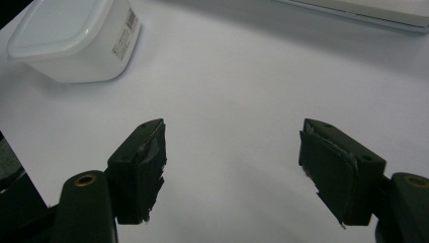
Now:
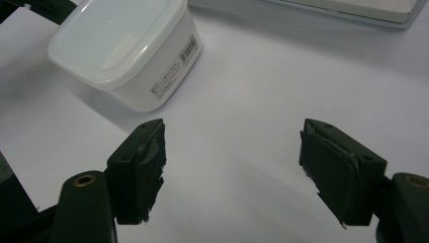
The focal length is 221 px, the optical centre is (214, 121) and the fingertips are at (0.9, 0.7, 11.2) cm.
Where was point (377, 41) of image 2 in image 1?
[396, 45]
